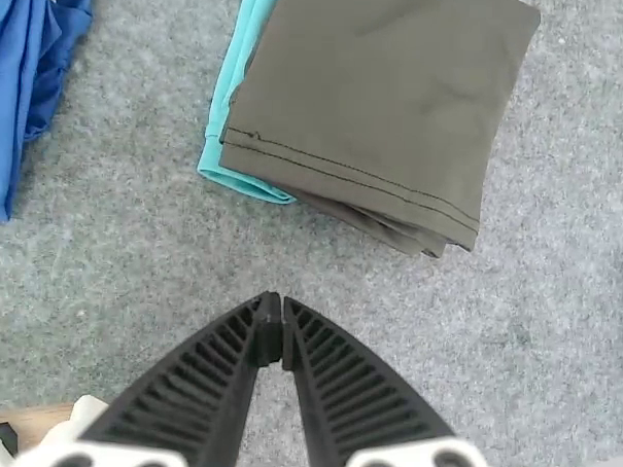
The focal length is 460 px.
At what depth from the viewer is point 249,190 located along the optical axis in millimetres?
248

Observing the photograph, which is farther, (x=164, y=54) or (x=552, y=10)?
(x=552, y=10)

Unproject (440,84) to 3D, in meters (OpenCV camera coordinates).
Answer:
(0.071, -0.083, 0.258)

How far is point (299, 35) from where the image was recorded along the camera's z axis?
0.753ft

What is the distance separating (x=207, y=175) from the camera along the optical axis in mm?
243

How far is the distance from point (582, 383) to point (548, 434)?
0.159 feet

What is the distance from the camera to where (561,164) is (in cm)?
35.0

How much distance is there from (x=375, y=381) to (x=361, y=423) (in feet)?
0.045

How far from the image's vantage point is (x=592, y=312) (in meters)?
0.355

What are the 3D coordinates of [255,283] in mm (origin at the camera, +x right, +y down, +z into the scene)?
(-31, 28, 258)

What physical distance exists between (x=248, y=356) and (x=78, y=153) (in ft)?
0.557

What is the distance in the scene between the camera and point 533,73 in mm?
343

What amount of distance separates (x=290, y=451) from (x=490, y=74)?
0.244 meters

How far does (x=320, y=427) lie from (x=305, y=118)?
166mm

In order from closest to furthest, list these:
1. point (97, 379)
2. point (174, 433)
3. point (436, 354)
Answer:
point (174, 433), point (97, 379), point (436, 354)

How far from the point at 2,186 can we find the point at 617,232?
1.355 ft

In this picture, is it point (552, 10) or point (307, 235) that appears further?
point (552, 10)

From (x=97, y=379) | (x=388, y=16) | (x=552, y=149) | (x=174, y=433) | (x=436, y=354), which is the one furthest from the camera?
(x=552, y=149)

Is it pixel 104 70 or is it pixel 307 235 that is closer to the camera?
pixel 104 70

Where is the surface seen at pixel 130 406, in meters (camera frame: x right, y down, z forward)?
(-0.032, 0.031, 0.084)

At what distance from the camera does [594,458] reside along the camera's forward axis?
349 millimetres

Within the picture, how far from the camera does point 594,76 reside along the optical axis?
1.198 ft

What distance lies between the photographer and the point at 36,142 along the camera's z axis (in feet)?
0.727
